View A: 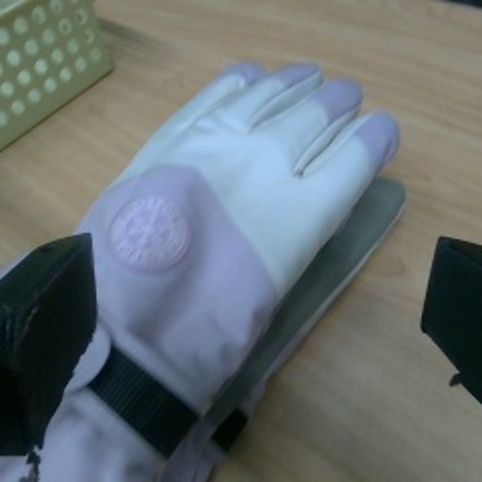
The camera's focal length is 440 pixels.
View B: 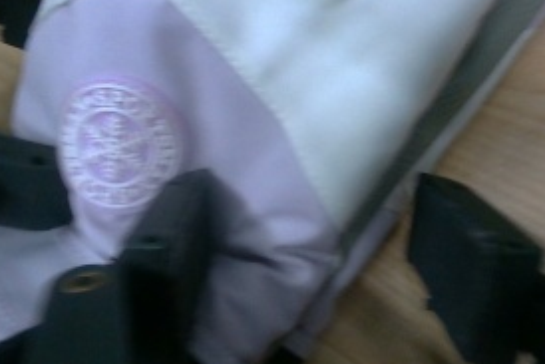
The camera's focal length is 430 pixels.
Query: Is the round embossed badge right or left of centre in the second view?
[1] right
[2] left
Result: [2]
